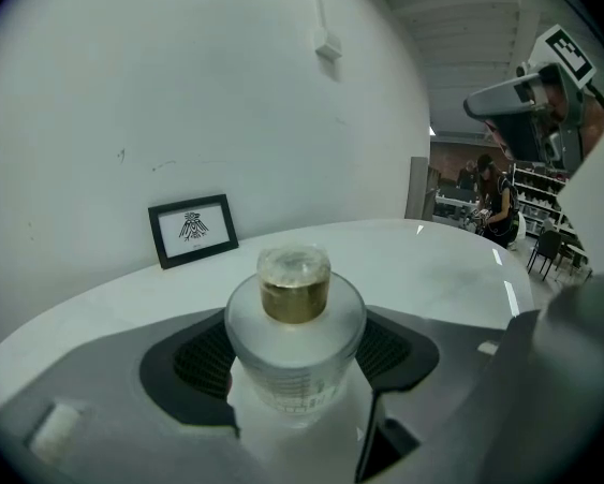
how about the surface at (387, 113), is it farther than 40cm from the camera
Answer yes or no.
Yes.

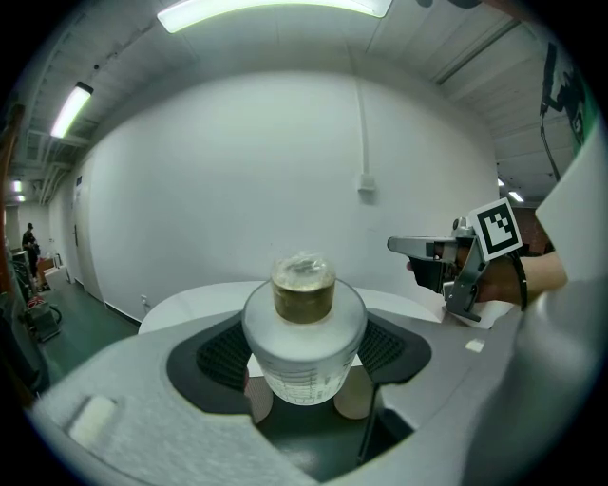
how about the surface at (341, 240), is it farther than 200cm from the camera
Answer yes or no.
No.

